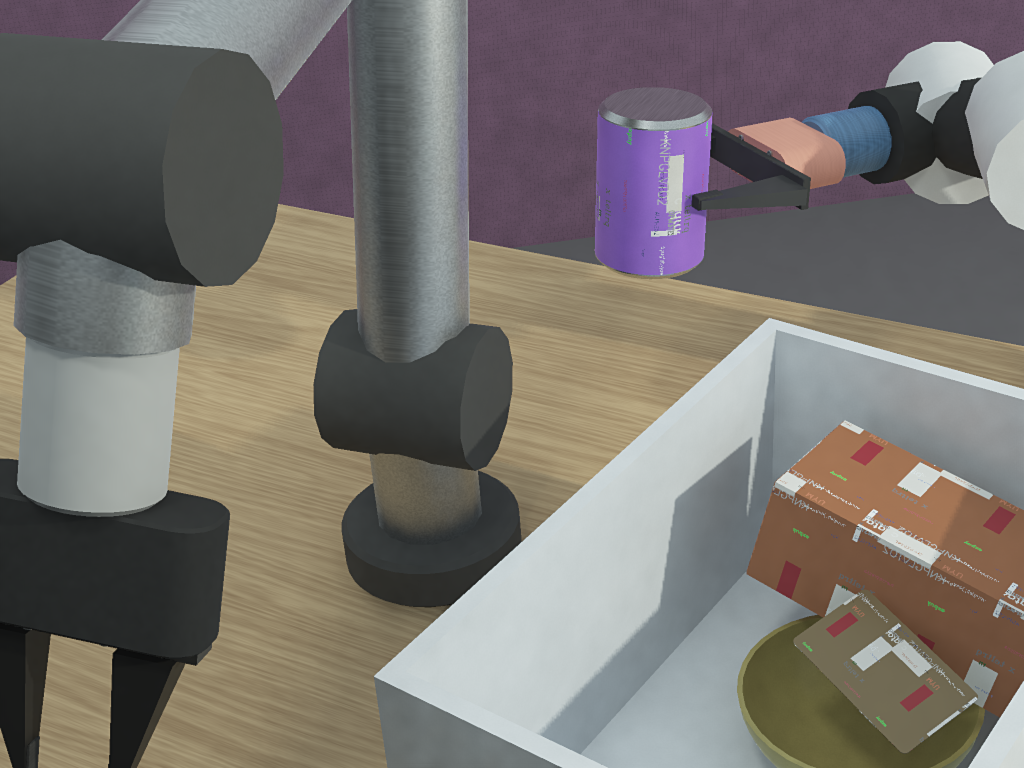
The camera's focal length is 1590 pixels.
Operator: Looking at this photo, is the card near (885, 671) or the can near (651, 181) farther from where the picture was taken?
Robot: The can
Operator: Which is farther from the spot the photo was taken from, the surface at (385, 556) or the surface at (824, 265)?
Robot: The surface at (824, 265)
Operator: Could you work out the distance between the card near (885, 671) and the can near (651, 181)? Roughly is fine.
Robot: About 35 cm
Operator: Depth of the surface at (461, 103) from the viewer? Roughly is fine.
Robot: About 93 cm
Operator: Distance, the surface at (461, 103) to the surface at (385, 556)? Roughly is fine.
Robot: About 30 cm
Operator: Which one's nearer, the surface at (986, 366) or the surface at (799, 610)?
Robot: The surface at (799, 610)
